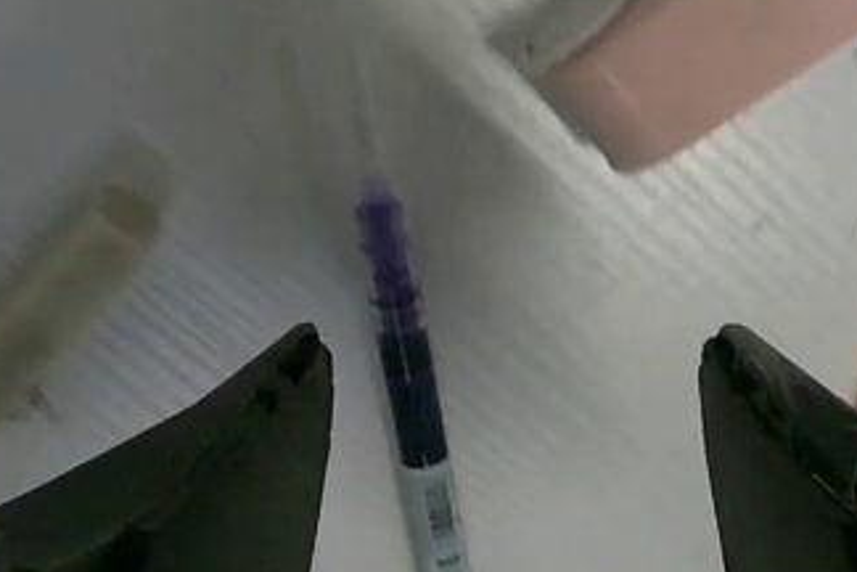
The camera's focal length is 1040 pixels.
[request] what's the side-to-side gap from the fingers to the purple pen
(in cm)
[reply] Left 2 cm
